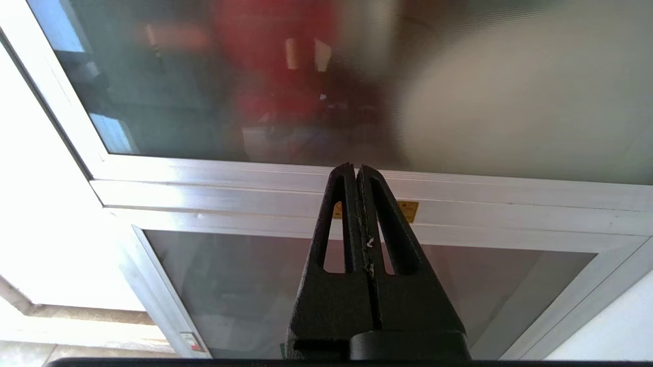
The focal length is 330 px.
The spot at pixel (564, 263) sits 38.8 cm from the camera.
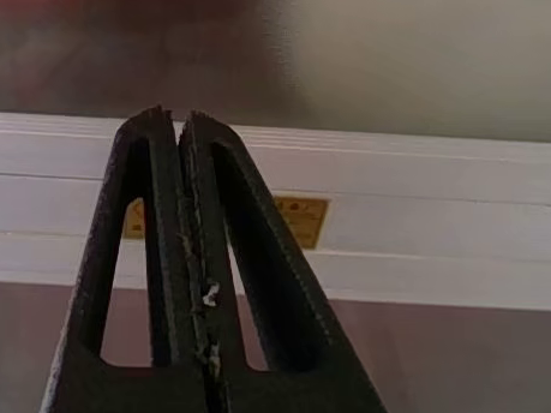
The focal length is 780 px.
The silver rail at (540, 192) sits 35.9 cm from the camera.
